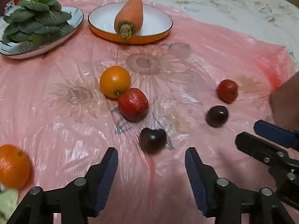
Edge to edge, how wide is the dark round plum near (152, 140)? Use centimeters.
2.8cm
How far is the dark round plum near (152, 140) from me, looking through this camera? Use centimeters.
15.1cm
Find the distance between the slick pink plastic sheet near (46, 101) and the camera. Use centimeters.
16.1cm
